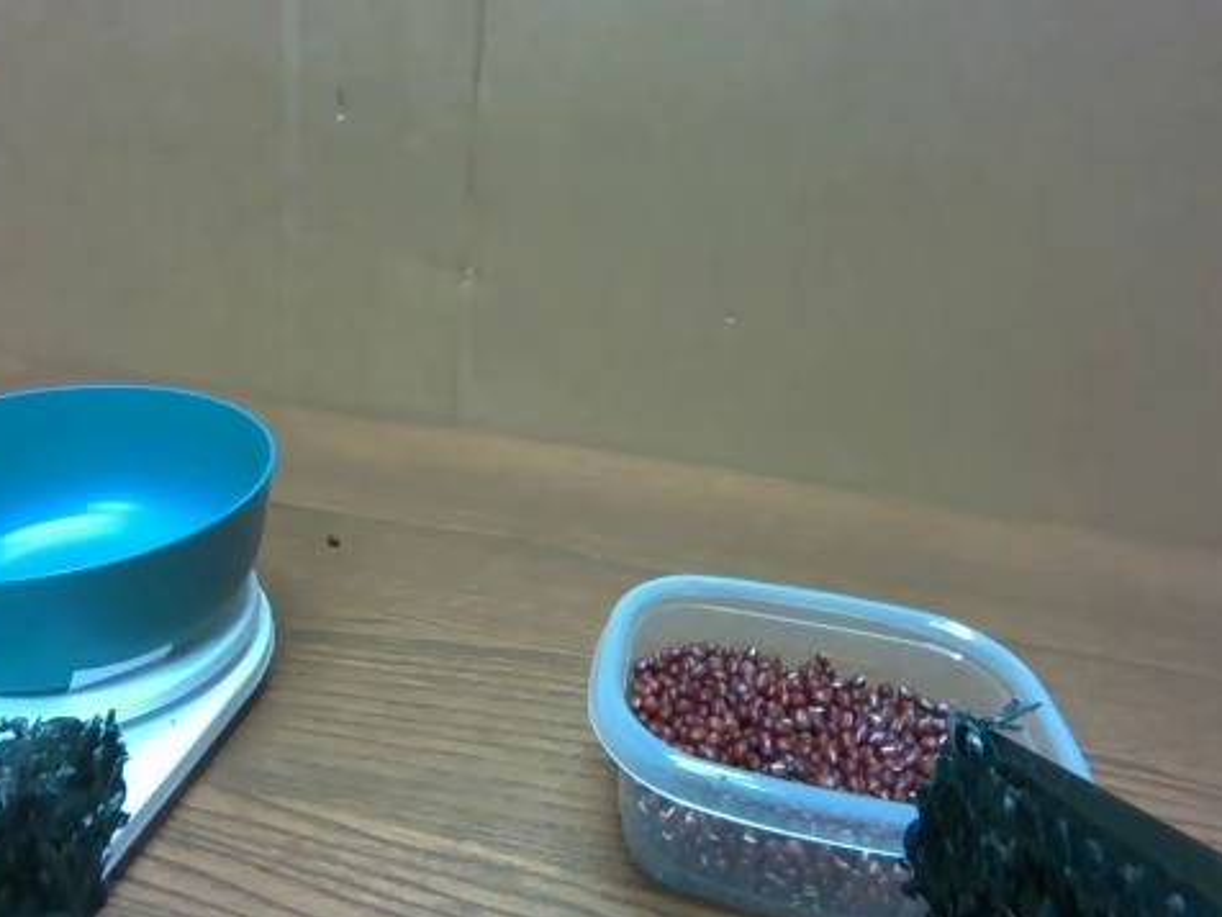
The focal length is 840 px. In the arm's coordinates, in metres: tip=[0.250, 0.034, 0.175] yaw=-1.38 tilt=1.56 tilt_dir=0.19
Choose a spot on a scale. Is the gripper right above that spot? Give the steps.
Scale: at (193, 674)
Where the gripper would land: below the image
Gap right in the image ~ -0.119 m
Gap up in the image ~ 0.181 m
Image right, in the arm's axes = (cos(yaw), sin(yaw)) = (cos(-1.38), sin(-1.38)) = (0.190, -0.982)
Image up, in the arm's axes = (-sin(yaw), cos(yaw)) = (0.982, 0.190)
Move = gap right * image right + gap up * image up = -0.119 * (0.190, -0.982) + 0.181 * (0.982, 0.190) = (0.155, 0.151) m
Target = tip + move = (0.250, 0.034) + (0.155, 0.151) = (0.405, 0.185) m
Distance to move = sqrt(0.155**2 + 0.151**2) = 0.216 m
Lined up (within 0.02 m)? 0.216 >= 0.02, so no
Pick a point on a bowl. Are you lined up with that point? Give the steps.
Bowl: at (24, 525)
Where the gripper would land: below the image
Gap right in the image ~ -0.222 m
Gap up in the image ~ 0.257 m
Image right, in the arm's axes = (cos(yaw), sin(yaw)) = (cos(-1.38), sin(-1.38)) = (0.190, -0.982)
Image up, in the arm's axes = (-sin(yaw), cos(yaw)) = (0.982, 0.190)
Move = gap right * image right + gap up * image up = -0.222 * (0.190, -0.982) + 0.257 * (0.982, 0.190) = (0.210, 0.267) m
Target = tip + move = (0.250, 0.034) + (0.210, 0.267) = (0.460, 0.301) m
Distance to move = sqrt(0.210**2 + 0.267**2) = 0.340 m
Lined up (within 0.02 m)? 0.340 >= 0.02, so no
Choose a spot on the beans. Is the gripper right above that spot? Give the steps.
Beans: at (797, 715)
Where the gripper would land: below the image
Gap right in the image ~ 0.108 m
Gap up in the image ~ 0.165 m
Image right, in the arm's axes = (cos(yaw), sin(yaw)) = (cos(-1.38), sin(-1.38)) = (0.190, -0.982)
Image up, in the arm's axes = (-sin(yaw), cos(yaw)) = (0.982, 0.190)
Move = gap right * image right + gap up * image up = 0.108 * (0.190, -0.982) + 0.165 * (0.982, 0.190) = (0.183, -0.075) m
Target = tip + move = (0.250, 0.034) + (0.183, -0.075) = (0.433, -0.041) m
Distance to move = sqrt(0.183**2 + (-0.075)**2) = 0.198 m
Lined up (within 0.02 m)? 0.198 >= 0.02, so no
